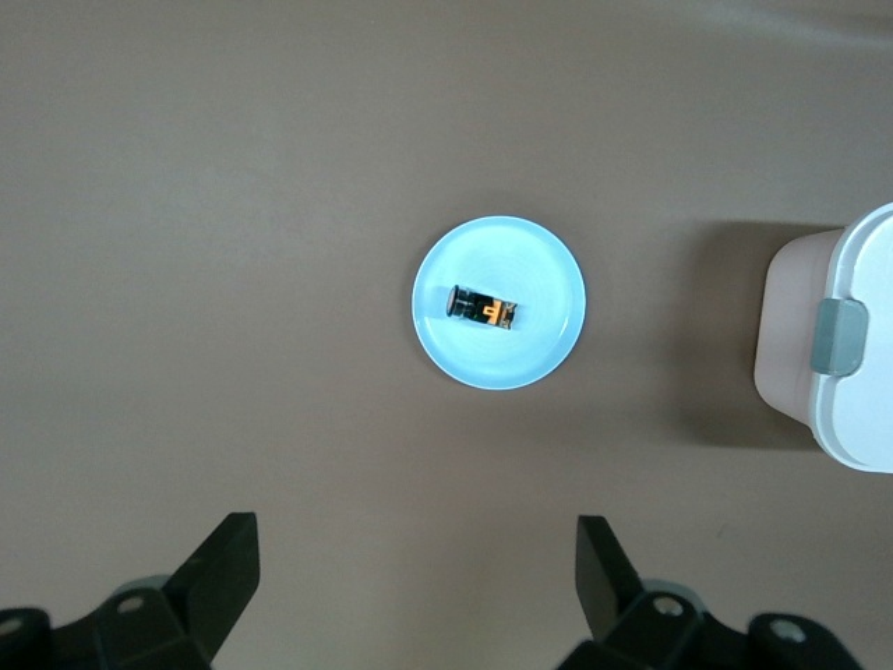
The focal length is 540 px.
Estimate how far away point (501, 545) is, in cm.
63.5
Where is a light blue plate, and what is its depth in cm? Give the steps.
Pixel: (509, 258)
Edge pixels: (412, 302), (585, 302)
Span in pixels = 585 - 412 = 173 px
True span ≈ 18.7 cm
Distance = focal length * true span / span in pixels = 540 * 18.7 / 173 = 58.4 cm
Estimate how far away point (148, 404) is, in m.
0.597
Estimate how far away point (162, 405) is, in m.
0.598
